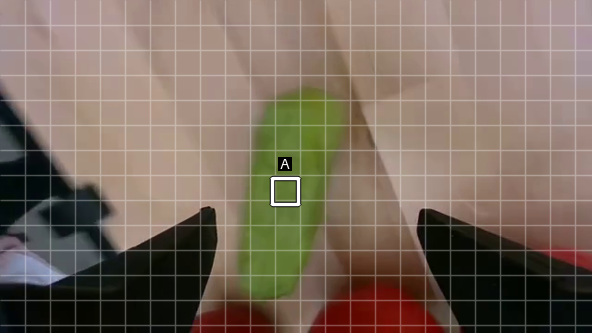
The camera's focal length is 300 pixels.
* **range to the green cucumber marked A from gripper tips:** 2.6 cm.
